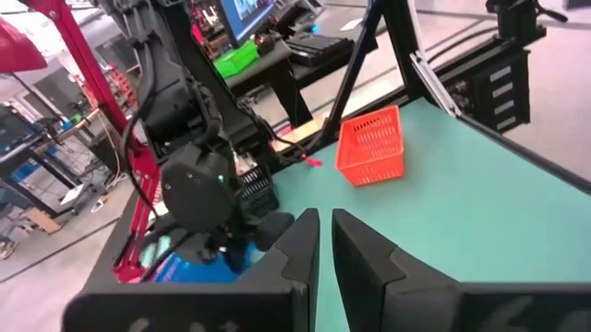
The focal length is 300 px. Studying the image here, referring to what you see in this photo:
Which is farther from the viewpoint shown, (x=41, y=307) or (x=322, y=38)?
(x=41, y=307)

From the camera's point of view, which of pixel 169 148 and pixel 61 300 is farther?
pixel 61 300

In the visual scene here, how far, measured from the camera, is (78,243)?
3022mm

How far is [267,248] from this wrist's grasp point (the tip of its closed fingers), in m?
0.260

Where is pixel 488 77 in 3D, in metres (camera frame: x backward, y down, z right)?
(-0.621, -0.193, 0.400)

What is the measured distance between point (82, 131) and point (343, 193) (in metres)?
4.791

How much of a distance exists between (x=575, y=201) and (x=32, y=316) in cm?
334.7

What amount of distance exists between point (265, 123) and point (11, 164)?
410.9cm

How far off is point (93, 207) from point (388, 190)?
13.551ft

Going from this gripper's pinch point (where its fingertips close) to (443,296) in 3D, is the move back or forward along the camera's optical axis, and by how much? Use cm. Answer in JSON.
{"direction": "back", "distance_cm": 7.1}

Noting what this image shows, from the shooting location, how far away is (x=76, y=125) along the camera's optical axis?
13.018 feet

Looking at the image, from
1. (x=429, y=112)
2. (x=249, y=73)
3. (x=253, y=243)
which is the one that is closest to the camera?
(x=253, y=243)

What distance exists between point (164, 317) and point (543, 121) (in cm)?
190.7

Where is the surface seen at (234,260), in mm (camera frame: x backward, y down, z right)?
(-389, 120, -83)

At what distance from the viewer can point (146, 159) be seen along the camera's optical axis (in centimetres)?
44.3

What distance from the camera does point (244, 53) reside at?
39.43 inches

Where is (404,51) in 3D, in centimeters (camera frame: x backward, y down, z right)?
(-58.2, -23.0, 20.9)

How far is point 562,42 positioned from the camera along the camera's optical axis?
6.160ft

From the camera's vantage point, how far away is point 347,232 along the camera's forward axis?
0.272 ft

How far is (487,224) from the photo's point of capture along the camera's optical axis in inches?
14.25

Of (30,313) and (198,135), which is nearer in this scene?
(198,135)

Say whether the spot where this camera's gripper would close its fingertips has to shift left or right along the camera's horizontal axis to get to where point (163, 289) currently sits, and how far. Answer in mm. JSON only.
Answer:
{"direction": "left", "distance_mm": 26}

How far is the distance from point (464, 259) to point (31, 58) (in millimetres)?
559

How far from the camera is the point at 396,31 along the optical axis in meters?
0.562

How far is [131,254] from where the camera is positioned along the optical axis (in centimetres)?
50.3

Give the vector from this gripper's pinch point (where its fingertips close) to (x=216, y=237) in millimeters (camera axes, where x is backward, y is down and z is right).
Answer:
(-225, 58, -101)

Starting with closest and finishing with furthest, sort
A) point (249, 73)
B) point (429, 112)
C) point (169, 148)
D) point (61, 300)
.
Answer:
point (169, 148) → point (429, 112) → point (249, 73) → point (61, 300)
